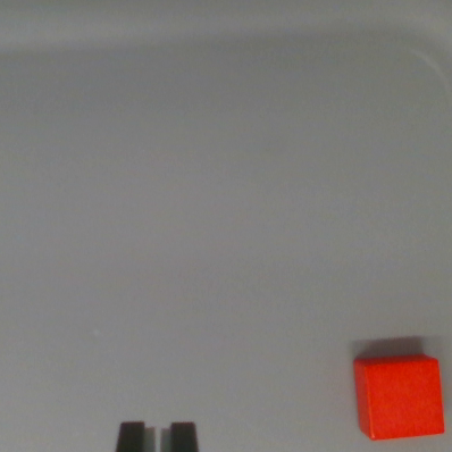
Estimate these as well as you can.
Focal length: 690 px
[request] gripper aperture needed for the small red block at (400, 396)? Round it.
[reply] 5 cm
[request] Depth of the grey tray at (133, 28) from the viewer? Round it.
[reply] 42 cm
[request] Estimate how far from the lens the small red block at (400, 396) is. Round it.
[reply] 41 cm
